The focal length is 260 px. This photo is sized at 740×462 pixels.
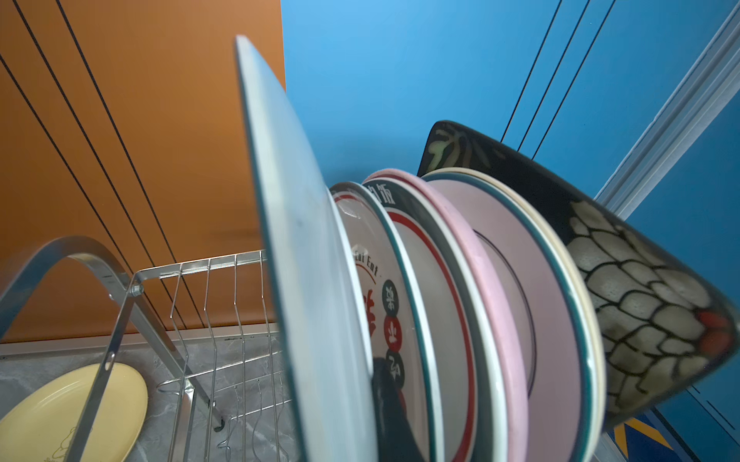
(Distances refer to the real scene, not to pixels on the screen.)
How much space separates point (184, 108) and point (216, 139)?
4.4 cm

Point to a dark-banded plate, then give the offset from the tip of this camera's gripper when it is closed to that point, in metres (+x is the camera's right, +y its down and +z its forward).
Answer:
[396,200], offset (0.021, -0.063, 0.053)

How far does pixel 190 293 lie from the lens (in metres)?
0.50

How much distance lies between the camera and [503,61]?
338mm

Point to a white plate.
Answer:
(296, 240)

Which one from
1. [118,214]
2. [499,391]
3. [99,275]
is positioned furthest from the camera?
[118,214]

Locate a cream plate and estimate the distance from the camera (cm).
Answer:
[589, 331], 10.6 cm

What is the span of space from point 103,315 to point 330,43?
616 mm

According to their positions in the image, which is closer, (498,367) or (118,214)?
(498,367)

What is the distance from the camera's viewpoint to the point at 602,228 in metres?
0.12

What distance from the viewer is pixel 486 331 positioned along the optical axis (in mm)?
95

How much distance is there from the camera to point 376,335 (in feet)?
0.52

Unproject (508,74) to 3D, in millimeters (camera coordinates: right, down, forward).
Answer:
(198, -188, 349)

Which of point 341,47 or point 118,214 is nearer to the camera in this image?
point 341,47

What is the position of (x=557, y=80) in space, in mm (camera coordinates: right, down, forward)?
(275, -188, 363)

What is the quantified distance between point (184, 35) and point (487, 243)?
0.35 m

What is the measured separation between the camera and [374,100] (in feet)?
1.12

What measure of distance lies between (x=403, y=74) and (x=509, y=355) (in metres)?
0.32

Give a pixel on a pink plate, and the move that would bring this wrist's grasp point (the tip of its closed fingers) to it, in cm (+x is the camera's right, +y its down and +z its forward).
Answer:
(452, 223), offset (4.0, -5.0, 1.7)

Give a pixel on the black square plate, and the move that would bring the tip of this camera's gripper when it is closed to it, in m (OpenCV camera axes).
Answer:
(641, 304), offset (0.129, -0.016, 0.025)

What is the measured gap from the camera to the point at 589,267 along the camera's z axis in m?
0.14

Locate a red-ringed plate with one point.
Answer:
(360, 256)

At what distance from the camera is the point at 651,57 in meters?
0.36
